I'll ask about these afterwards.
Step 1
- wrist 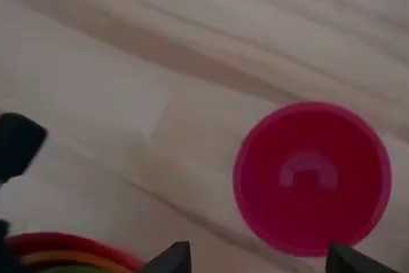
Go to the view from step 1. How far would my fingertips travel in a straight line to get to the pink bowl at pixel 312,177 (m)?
0.212 m.

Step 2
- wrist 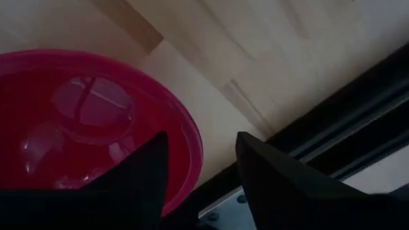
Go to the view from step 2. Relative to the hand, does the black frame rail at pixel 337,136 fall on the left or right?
Right.

